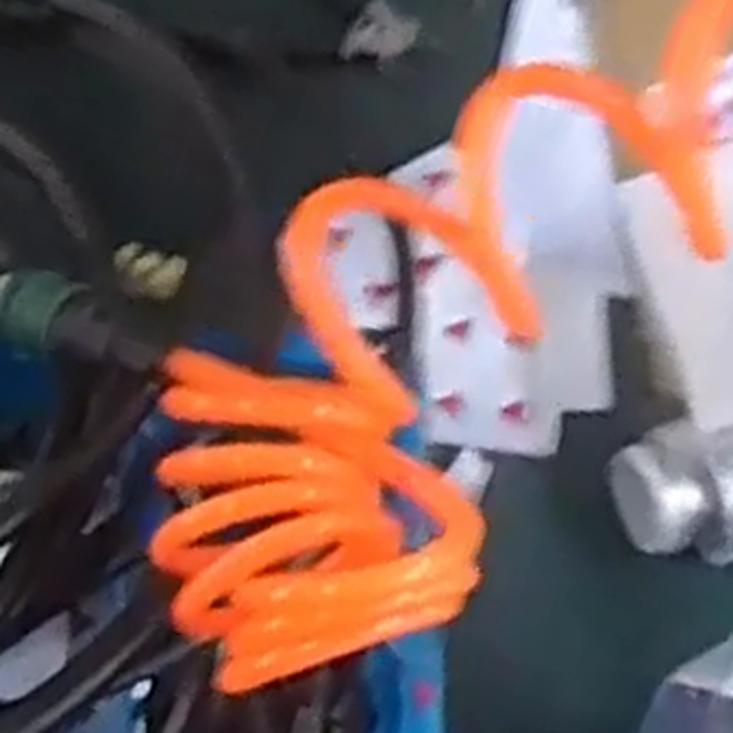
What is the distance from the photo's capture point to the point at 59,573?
495 millimetres

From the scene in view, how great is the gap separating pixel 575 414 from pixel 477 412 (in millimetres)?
40

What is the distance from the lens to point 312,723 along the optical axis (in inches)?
20.30

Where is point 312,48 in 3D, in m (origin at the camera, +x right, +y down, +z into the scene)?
(-0.023, -0.127, 0.643)

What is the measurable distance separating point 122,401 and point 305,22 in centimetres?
22.5

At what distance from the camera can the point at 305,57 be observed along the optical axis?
639 millimetres

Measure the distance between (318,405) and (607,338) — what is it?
222 mm

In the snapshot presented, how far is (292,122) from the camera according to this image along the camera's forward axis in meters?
0.612

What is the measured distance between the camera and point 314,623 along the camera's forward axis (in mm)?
386

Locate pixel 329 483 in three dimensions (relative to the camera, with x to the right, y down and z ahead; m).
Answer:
(-0.010, 0.031, 0.417)

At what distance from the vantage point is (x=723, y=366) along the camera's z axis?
22.09 inches

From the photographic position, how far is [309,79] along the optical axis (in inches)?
24.90

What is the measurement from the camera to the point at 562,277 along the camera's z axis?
63.0cm

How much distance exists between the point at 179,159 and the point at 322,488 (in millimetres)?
184

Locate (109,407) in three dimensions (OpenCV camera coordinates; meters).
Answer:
(-0.081, 0.013, 0.490)

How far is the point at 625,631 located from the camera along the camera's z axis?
2.014 ft
